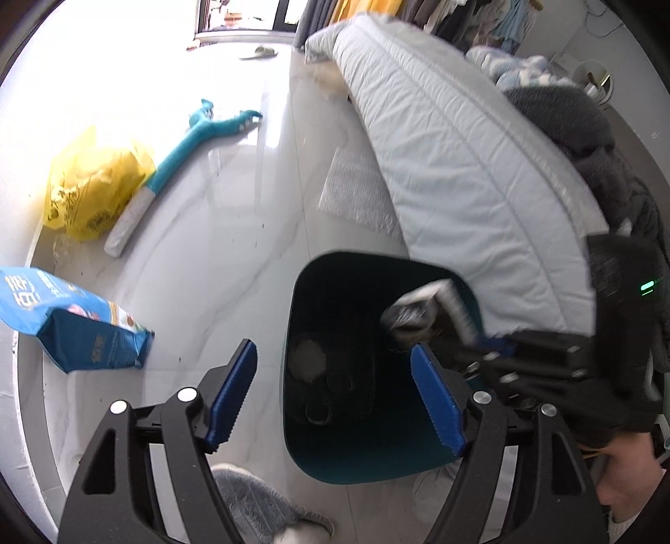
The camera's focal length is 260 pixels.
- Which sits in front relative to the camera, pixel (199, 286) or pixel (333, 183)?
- pixel (199, 286)
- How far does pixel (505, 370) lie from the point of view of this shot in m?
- 0.115 metres
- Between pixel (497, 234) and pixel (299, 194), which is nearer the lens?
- pixel (497, 234)
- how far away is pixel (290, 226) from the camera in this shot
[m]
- 0.588 metres
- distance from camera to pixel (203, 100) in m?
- 0.680 metres
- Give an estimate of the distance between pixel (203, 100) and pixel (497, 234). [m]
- 0.988 metres
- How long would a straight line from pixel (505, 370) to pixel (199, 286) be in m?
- 0.514 metres
